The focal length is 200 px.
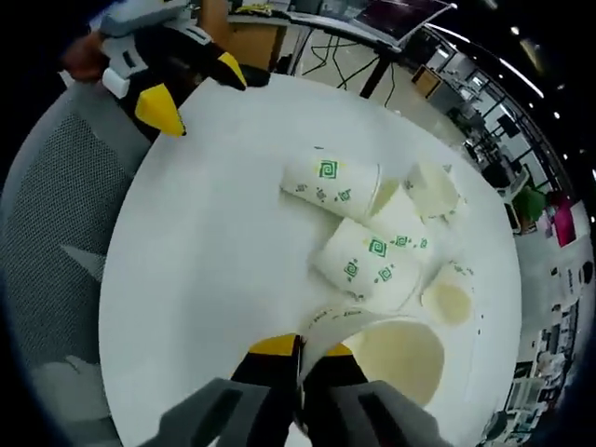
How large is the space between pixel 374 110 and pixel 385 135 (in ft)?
0.31

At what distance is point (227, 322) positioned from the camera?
0.16m

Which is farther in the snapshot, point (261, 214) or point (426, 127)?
point (426, 127)

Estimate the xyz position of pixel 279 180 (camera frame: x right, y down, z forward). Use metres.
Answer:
(-0.021, -0.068, 0.218)

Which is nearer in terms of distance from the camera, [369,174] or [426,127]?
[369,174]

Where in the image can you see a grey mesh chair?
(51, 214)

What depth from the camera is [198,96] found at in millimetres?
237

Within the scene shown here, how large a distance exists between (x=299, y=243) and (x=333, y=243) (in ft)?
0.17

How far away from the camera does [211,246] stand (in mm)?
176

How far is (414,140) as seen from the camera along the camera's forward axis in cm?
35.7

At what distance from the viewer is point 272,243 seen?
0.19m

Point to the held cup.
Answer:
(400, 354)

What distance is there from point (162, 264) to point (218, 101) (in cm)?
26.1

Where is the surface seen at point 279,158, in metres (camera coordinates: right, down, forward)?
(-0.023, -0.100, 0.229)

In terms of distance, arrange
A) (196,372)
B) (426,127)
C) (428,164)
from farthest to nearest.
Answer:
1. (426,127)
2. (428,164)
3. (196,372)

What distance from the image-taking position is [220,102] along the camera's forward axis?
241 mm

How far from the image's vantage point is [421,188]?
0.18 m

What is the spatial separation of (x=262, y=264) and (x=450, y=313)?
0.769 feet

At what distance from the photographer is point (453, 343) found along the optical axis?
0.707 feet
